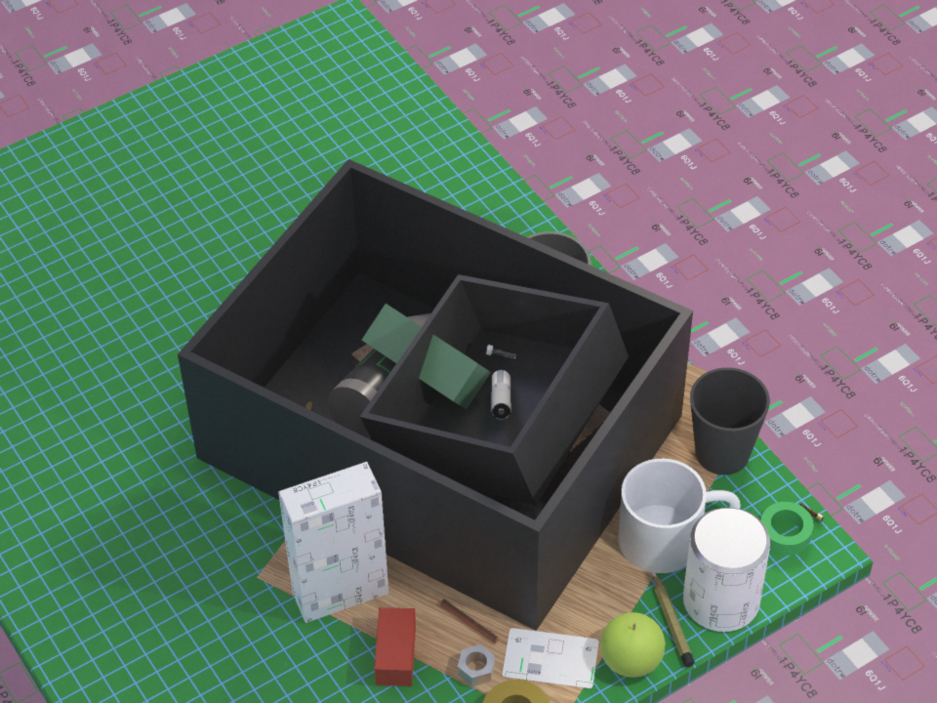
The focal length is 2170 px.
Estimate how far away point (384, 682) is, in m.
2.037
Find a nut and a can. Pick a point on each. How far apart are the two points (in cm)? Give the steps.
Nut: at (476, 656), depth ≈ 205.3 cm
Can: at (725, 569), depth ≈ 199.3 cm
Difference in the image plane ≈ 24.5 cm
Depth difference = 205.3 - 199.3 = 6.0 cm
Total distance = √(difference in the image plane² + depth difference²) = √(24.5² + 6.0²) = 25.2 cm
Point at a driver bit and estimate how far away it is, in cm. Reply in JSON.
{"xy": [469, 621], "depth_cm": 207.8}
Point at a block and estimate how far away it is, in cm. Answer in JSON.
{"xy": [438, 359], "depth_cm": 210.9}
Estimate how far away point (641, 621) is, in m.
2.021
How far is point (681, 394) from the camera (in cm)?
220.1
